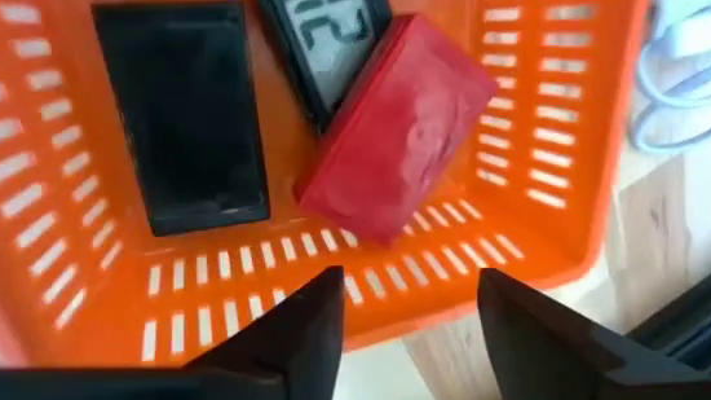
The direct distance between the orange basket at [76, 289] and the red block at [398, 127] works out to 9.2 cm.
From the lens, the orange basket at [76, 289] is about 10.3 cm away.
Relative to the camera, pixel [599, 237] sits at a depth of 12.7 cm.
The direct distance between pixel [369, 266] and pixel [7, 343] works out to 8.9 cm.
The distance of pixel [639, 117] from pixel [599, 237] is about 8.3 cm.
